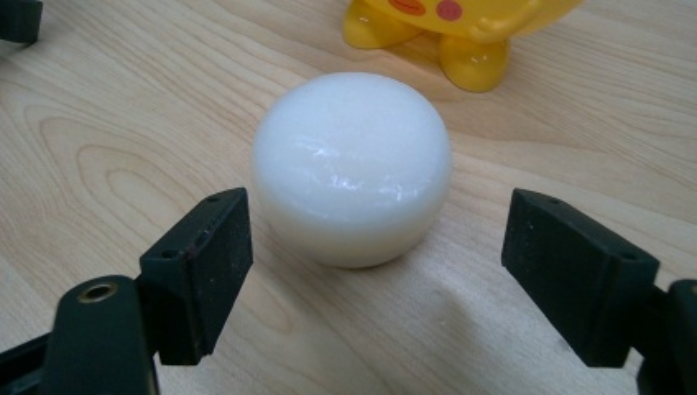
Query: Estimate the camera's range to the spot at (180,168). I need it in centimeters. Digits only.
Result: 15.0
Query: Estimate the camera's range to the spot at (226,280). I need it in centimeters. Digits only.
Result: 7.9
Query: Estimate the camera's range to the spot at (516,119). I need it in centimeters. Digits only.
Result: 16.2
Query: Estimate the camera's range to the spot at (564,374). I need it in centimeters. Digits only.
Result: 10.9
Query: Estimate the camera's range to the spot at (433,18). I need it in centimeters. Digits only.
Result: 14.8
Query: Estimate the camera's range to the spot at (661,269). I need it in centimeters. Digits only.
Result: 12.6
